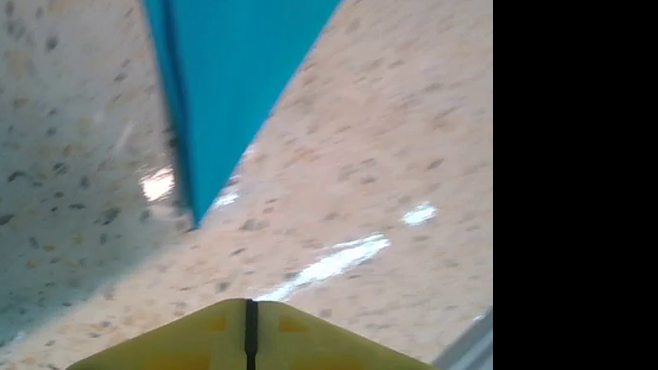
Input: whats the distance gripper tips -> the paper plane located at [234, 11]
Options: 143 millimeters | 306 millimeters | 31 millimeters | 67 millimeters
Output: 67 millimeters
